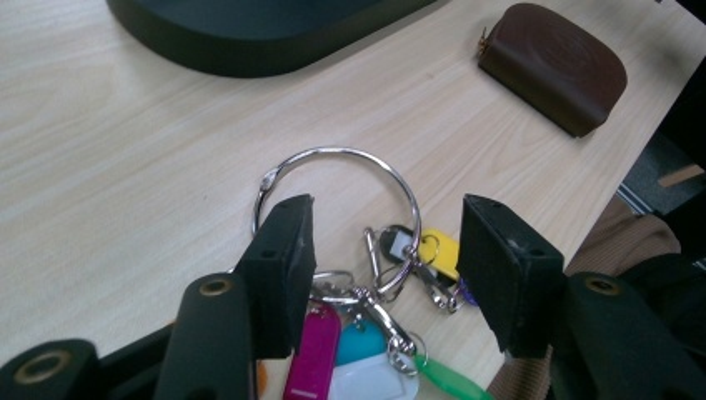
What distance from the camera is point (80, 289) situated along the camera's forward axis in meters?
0.149

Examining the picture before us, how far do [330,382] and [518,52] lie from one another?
0.246m

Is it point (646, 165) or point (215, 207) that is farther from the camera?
point (646, 165)

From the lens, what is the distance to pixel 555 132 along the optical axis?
10.60 inches

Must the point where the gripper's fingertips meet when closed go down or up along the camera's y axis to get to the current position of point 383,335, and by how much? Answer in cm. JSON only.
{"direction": "down", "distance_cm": 5.3}

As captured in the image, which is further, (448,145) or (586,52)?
(586,52)

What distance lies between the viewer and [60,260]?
0.151 m

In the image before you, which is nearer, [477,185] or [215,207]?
[215,207]

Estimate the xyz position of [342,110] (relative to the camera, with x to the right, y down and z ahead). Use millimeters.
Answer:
(-7, -55, 224)

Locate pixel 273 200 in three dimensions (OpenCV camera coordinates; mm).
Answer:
(-41, 0, 188)

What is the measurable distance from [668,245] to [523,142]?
20.4 centimetres

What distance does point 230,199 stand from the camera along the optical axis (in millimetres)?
182

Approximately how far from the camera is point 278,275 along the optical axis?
7.4cm

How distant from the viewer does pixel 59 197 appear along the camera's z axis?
16.1 centimetres

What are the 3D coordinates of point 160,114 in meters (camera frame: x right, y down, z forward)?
(-0.102, -0.046, 0.191)

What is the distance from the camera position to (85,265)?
0.153 meters

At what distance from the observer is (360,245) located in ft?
0.627

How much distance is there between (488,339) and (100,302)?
0.599 feet

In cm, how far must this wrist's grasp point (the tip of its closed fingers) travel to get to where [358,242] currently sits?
8.0

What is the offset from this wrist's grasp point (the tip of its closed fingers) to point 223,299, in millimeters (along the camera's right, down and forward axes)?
(-33, 11, -47)

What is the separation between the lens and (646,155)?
1.226 metres

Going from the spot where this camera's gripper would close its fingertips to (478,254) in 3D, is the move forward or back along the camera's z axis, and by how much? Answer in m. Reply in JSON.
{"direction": "back", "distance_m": 0.024}

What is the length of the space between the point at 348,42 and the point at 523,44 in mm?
129

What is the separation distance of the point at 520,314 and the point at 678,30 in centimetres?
50.2

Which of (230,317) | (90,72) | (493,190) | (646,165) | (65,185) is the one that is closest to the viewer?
(230,317)

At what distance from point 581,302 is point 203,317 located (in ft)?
0.215

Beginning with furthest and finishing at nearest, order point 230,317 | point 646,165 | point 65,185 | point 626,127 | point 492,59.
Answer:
point 646,165, point 626,127, point 492,59, point 65,185, point 230,317
